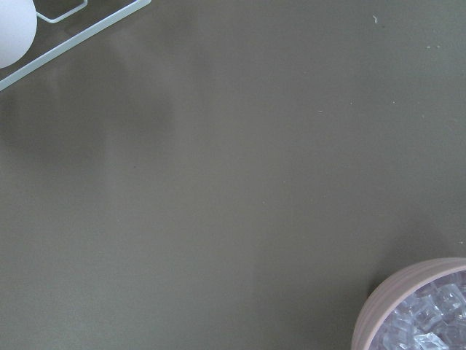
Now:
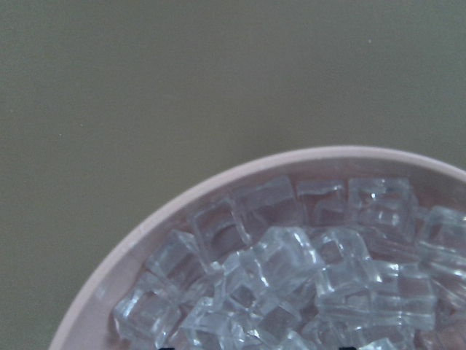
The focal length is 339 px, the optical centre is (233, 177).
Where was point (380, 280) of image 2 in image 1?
out of view
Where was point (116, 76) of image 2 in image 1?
[349, 174]
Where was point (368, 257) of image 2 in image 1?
out of view
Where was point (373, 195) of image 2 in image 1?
out of view
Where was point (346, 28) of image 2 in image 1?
out of view
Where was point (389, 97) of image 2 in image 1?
out of view
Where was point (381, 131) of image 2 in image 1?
out of view
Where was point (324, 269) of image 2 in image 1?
out of view
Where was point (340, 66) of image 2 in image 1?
out of view
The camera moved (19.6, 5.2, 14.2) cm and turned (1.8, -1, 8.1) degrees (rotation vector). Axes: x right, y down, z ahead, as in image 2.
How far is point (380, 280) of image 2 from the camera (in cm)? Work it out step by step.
Same point in image 1: out of view, so can't triangulate
Depth ≈ 16.2 cm
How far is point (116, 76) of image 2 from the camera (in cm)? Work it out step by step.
Same point in image 1: (349, 174)
Lens distortion: small
Without the rotation = (349, 174) rotated by (-1.8, 1, -8.1) degrees = (355, 168)
Shift in x = 355 - 116 = 239 px
Pixels from centre = 355 - 233 = 122 px
Depth = (focal length × move right - pixels from centre × move ahead) / shift = (339 × 19.6 - 122 × 14.2) / 239 = (6644.4 - 1732.4) / 239 = 4912 / 239 = 20.6 cm
